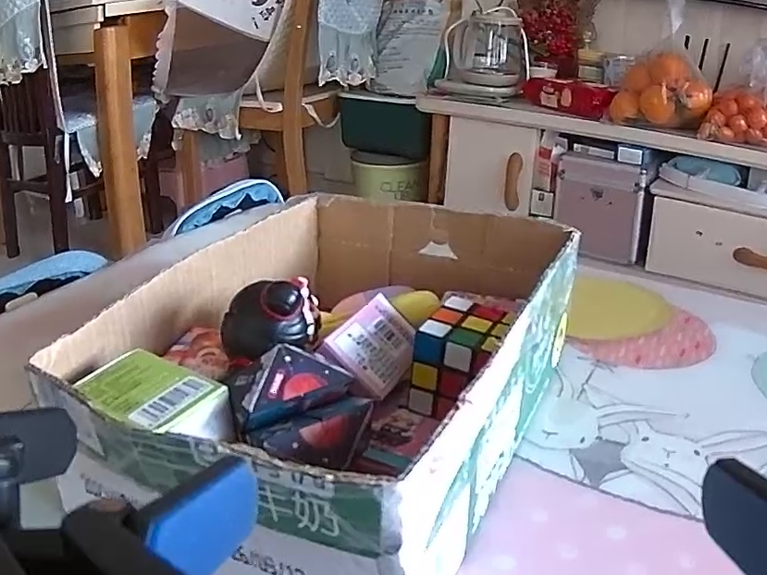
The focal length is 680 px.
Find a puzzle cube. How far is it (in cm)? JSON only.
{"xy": [463, 332], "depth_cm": 33.5}
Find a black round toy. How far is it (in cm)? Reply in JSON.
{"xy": [267, 311], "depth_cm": 32.6}
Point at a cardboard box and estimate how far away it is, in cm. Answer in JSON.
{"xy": [350, 557], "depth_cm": 22.2}
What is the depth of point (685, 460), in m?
0.379
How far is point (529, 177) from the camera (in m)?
1.473
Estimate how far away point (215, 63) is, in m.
1.506
